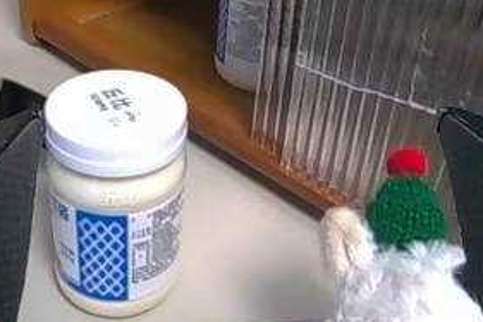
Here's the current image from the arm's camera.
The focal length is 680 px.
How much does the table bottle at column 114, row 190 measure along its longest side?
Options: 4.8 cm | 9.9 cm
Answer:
9.9 cm
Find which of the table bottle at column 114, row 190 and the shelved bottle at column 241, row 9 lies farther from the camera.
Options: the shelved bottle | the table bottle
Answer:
the shelved bottle
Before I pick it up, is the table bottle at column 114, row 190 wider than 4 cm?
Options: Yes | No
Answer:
Yes
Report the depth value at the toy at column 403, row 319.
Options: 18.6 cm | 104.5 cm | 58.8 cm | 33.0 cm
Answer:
18.6 cm
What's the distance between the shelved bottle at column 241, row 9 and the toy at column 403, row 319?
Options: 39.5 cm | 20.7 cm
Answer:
20.7 cm
